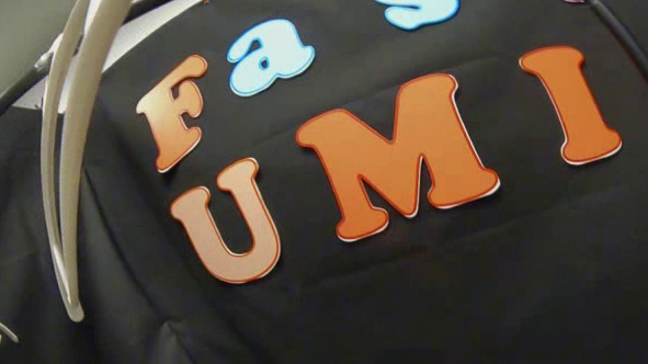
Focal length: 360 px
Is the spot at pixel [268, 264] nearer the camera than the spot at pixel [563, 306], or is it the reverse?
Answer:
The spot at pixel [563, 306]
Please tell me the depth of the spot at pixel [620, 265] as seen from the camera.
Answer:
~55.4 centimeters
Give me the depth of the spot at pixel [624, 321].
Answer:
~53.0 centimeters
How much distance separates the camera from the spot at pixel [451, 212]?
Answer:
~69.9 centimeters
i need the depth for the spot at pixel [614, 269]
Answer:
~55.9 centimeters
